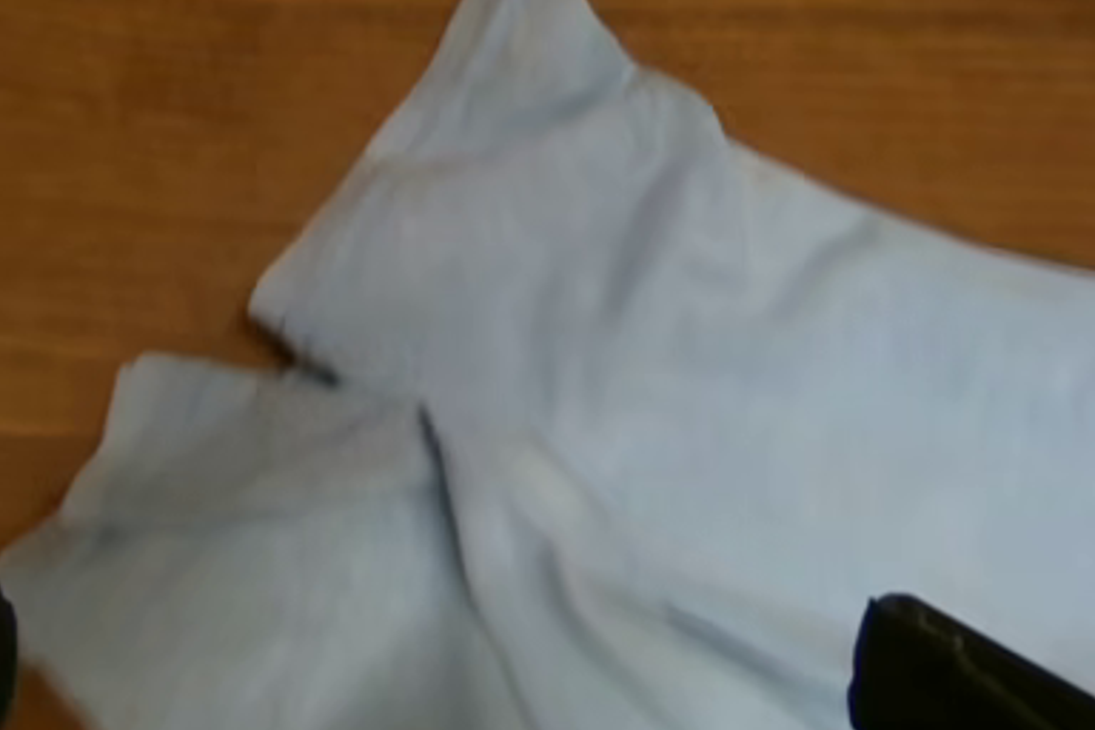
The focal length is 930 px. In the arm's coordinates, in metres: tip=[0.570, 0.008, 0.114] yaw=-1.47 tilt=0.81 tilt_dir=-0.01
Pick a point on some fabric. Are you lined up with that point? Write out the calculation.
Fabric: pixel (454, 571)
Spot straight below the gripper: (376, 631)
Gap right in the image: about 0.017 m
Gap up in the image: about 0.013 m
Image right, in the arm's axes = (cos(yaw), sin(yaw)) = (cos(-1.47), sin(-1.47)) = (0.101, -0.995)
Image up, in the arm's axes = (-sin(yaw), cos(yaw)) = (0.995, 0.101)
Move = gap right * image right + gap up * image up = 0.017 * (0.101, -0.995) + 0.013 * (0.995, 0.101) = (0.015, -0.016) m
New position = tip + move = (0.570, 0.008) + (0.015, -0.016) = (0.585, -0.008) m
Length of the move = sqrt(0.015^2 + (-0.016)^2) = 0.022 m
Lined up (within 0.02 m)? 0.022 >= 0.02, so no
